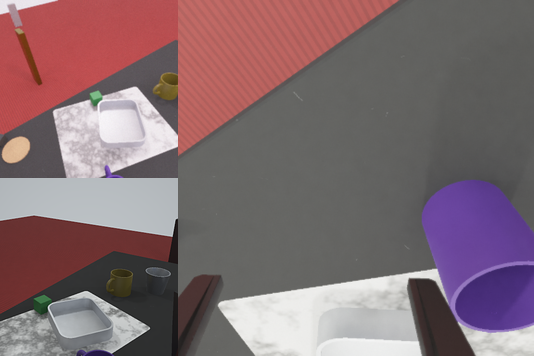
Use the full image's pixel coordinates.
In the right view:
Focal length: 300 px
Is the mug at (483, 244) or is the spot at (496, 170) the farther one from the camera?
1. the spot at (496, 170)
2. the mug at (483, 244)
1.
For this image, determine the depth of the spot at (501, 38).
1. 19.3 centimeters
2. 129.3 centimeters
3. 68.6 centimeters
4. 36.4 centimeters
1.
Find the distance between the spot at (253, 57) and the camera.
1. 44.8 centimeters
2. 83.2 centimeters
2.
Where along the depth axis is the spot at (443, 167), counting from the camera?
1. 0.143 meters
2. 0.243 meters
2.
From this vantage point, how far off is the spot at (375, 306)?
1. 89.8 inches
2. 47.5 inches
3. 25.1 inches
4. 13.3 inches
4.
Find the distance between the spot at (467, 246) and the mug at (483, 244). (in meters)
0.010 meters
